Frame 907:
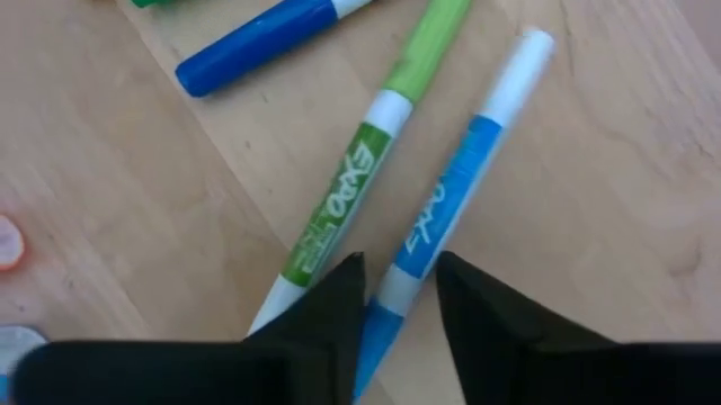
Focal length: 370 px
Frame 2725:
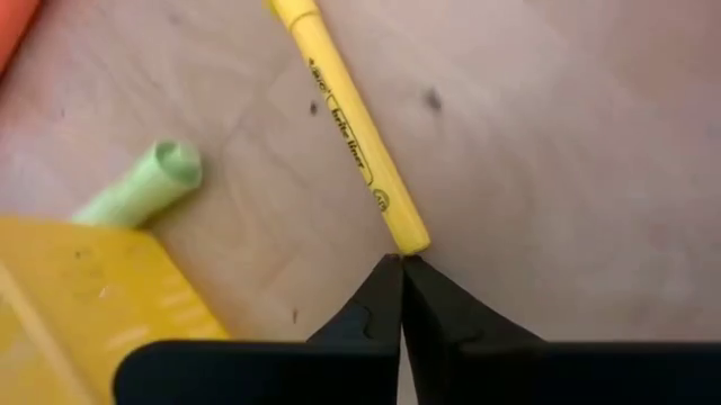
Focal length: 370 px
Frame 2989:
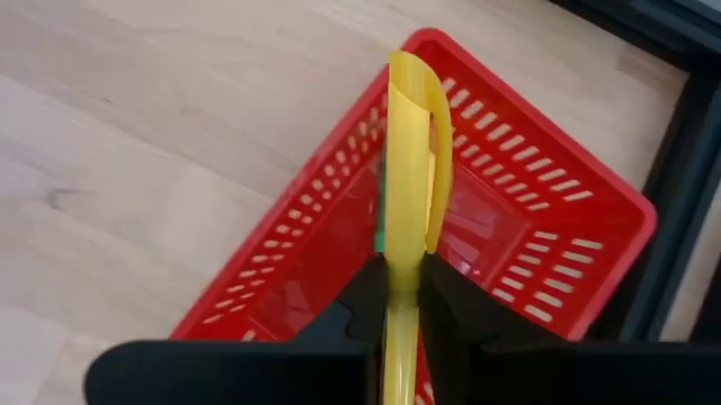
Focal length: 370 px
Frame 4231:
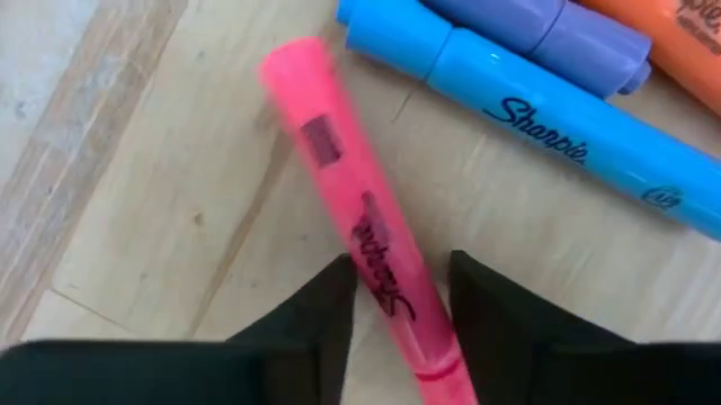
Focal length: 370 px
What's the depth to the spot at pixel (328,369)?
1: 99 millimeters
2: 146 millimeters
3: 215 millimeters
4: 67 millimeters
4
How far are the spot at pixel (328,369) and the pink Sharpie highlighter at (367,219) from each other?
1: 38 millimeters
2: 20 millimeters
1
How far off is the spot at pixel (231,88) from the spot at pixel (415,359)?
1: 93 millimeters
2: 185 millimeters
1
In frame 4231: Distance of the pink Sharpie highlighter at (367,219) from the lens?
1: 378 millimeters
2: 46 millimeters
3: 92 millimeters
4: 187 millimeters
3
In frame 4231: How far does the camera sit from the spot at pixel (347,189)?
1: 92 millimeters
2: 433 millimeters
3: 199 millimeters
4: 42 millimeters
1
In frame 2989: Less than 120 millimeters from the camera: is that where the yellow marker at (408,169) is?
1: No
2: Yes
2
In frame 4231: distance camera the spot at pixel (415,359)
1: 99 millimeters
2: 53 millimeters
1
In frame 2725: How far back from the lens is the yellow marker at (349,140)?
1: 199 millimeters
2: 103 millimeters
2
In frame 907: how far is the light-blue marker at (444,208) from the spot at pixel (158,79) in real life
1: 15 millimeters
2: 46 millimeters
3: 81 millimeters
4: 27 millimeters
3
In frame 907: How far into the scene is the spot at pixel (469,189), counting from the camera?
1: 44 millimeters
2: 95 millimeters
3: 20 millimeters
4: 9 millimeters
2
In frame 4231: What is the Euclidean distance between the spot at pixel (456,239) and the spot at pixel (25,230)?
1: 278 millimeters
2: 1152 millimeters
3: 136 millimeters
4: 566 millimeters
3
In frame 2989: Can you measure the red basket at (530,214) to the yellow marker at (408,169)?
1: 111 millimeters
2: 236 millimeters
1
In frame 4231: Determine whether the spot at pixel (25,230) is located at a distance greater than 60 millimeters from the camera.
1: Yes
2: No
1
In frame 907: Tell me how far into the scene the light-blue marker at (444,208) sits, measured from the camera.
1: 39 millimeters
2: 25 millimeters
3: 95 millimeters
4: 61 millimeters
3
